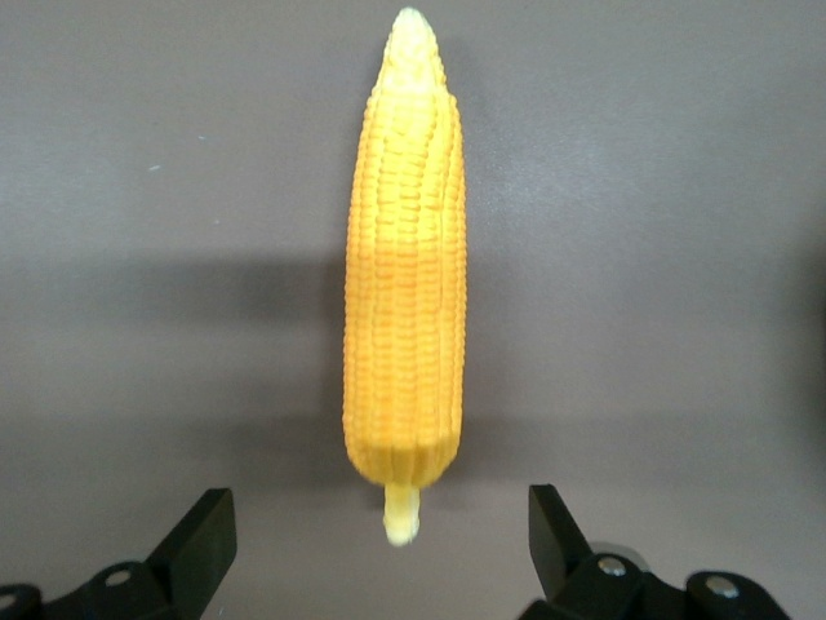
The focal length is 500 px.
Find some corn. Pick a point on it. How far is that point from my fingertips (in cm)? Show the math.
Where the fingertips would meet: pixel (383, 494), depth: about 16.4 cm
Corn: pixel (405, 289), depth: about 18.0 cm
Forward = object depth - fingertip depth = 18.0 - 16.4 = 1.6 cm
Right of the fingertips: about 0.7 cm
Down from the fingertips: about -6.8 cm
Total distance = sqrt(forward^2 + right^2 + down^2) = sqrt(1.6^2 + 0.7^2 + (-6.8)^2) = 7.0 cm
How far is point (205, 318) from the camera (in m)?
0.228
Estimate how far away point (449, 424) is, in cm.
19.4
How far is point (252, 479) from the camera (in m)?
0.239
